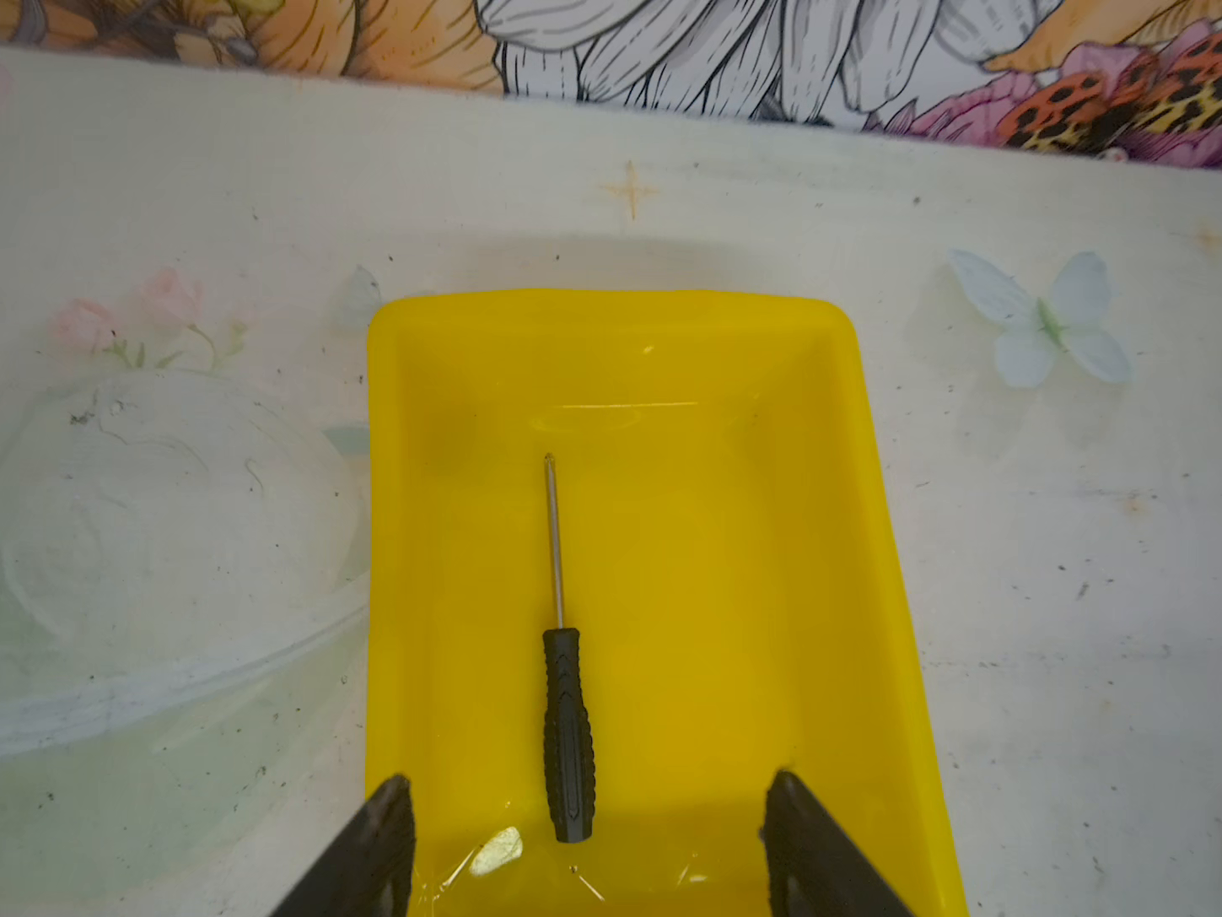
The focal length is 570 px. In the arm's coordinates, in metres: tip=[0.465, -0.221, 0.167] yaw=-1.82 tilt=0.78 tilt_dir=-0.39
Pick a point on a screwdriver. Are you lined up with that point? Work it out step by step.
Screwdriver: at (571, 761)
Spot straight below the gripper: (544, 739)
Offset right in the picture: about 0.010 m
Offset up in the picture: about -0.008 m
Picture right, in the arm's axes = (cos(yaw), sin(yaw)) = (cos(-1.82), sin(-1.82)) = (-0.247, -0.969)
Picture up, in the arm's axes = (-sin(yaw), cos(yaw)) = (0.969, -0.247)
Move = offset right * picture right + offset up * picture up = 0.010 * (-0.247, -0.969) + (-0.008) * (0.969, -0.247) = (-0.010, -0.008) m
New position = tip + move = (0.465, -0.221) + (-0.010, -0.008) = (0.455, -0.229) m
Distance to move = sqrt((-0.010)^2 + (-0.008)^2) = 0.013 m
Lined up (within 0.02 m)? 0.013 < 0.02, so yes
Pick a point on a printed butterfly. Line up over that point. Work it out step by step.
Printed butterfly: at (1048, 325)
Spot straight below the gripper: (544, 739)
Offset right in the picture: about 0.290 m
Offset up in the picture: about 0.203 m
Picture right, in the arm's axes = (cos(yaw), sin(yaw)) = (cos(-1.82), sin(-1.82)) = (-0.247, -0.969)
Picture up, in the arm's axes = (-sin(yaw), cos(yaw)) = (0.969, -0.247)
Move = offset right * picture right + offset up * picture up = 0.290 * (-0.247, -0.969) + 0.203 * (0.969, -0.247) = (0.125, -0.331) m
New position = tip + move = (0.465, -0.221) + (0.125, -0.331) = (0.590, -0.552) m
Distance to move = sqrt(0.125^2 + (-0.331)^2) = 0.354 m
Lined up before the move (within 0.02 m)? 0.354 >= 0.02, so no
